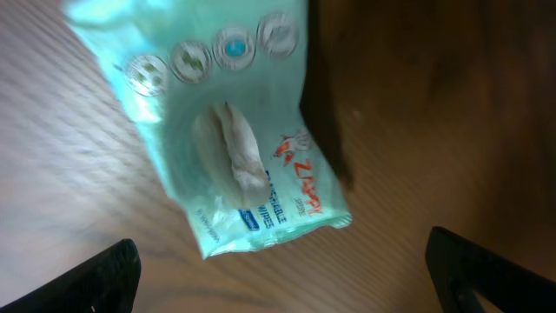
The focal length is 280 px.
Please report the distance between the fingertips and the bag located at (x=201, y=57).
7.1 cm
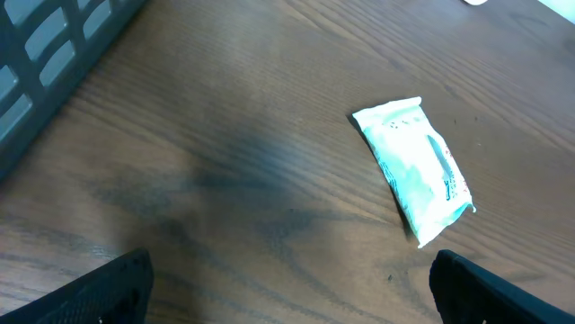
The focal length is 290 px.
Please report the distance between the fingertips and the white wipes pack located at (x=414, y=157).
18.7 cm
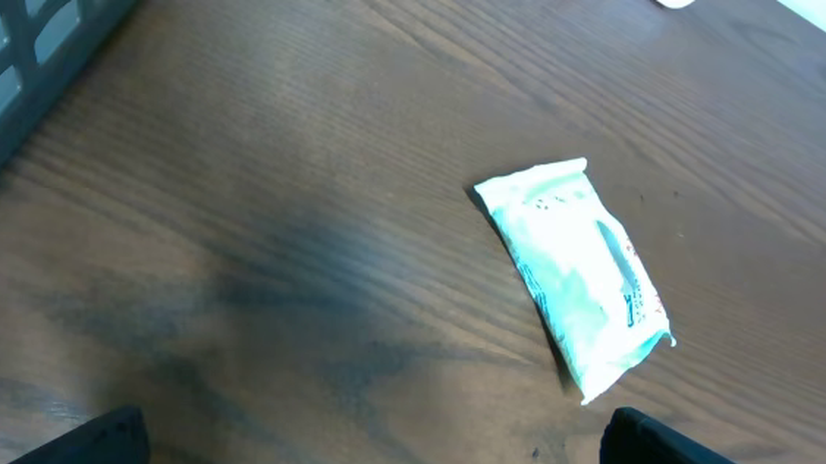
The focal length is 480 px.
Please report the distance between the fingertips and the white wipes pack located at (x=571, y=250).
18.9 cm
